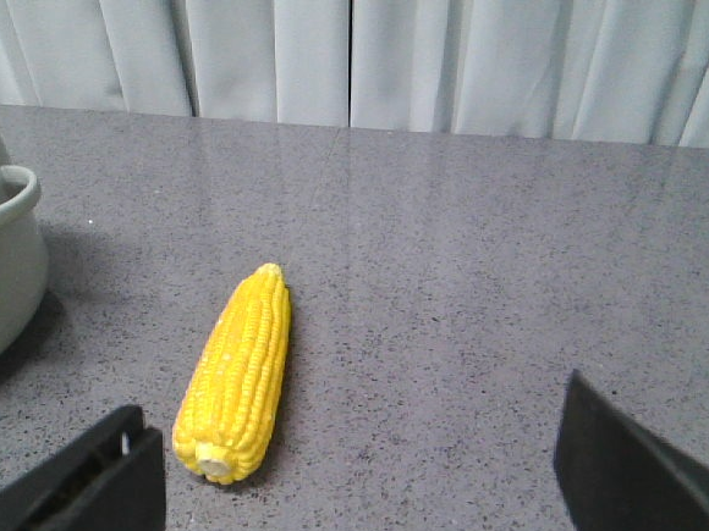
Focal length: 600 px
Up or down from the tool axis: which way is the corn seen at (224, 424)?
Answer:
down
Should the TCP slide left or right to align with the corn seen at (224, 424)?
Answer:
left
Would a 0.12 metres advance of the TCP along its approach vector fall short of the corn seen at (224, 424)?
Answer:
yes
